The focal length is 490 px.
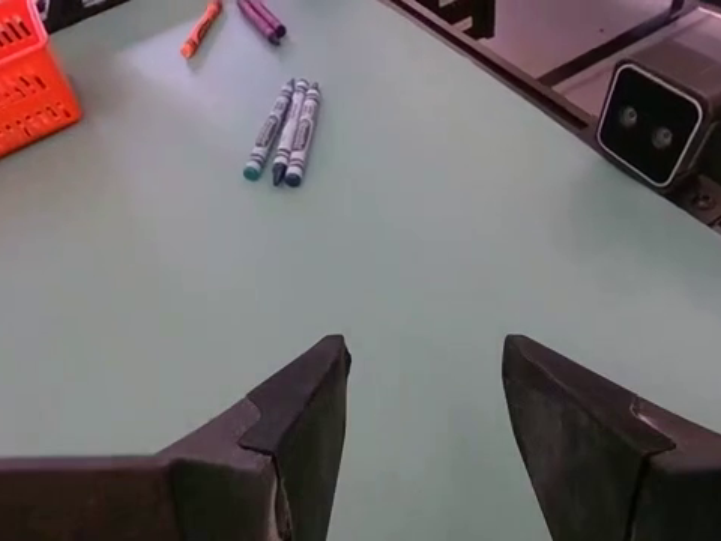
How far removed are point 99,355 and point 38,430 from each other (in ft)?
0.121

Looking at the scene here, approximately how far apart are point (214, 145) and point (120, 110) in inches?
4.11

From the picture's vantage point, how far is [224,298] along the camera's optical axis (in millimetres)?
230

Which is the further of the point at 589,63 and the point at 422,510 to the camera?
the point at 589,63

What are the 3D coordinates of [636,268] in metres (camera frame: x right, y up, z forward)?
(0.114, 0.001, 0.195)

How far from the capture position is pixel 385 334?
20.0 centimetres

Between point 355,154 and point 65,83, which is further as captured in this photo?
point 65,83

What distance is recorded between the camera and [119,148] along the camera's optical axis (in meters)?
0.334

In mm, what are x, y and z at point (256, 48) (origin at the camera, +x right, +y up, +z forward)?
(-82, 174, 386)

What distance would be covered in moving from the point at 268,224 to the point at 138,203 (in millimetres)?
90

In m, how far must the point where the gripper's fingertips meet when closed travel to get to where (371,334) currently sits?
0.093

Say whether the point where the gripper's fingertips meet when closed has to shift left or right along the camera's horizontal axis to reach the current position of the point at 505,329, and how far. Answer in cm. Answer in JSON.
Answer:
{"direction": "right", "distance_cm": 4.3}

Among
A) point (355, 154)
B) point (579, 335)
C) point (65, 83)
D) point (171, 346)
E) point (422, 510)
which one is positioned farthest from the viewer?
point (65, 83)

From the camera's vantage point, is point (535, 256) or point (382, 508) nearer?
point (382, 508)

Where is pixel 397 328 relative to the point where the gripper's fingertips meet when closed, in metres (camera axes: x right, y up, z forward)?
(0.001, -0.003, 0.092)

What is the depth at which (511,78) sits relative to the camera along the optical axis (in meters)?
0.296

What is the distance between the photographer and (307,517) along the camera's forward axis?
74 millimetres

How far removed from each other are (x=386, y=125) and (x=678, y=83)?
0.505ft

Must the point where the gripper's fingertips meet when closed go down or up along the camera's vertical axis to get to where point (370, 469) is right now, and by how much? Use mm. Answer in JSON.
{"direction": "down", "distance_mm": 48}

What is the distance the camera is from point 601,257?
202 mm

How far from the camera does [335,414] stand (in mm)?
90

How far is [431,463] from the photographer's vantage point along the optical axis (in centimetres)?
16.2

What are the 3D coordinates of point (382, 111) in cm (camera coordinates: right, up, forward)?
(1.4, 9.8, 30.2)

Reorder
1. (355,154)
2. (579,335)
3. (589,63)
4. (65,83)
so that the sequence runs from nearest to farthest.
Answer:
(579,335) → (355,154) → (65,83) → (589,63)

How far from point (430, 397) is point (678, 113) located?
0.483 ft

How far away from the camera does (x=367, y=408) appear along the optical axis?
0.591 feet

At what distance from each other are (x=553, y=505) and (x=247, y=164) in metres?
0.243
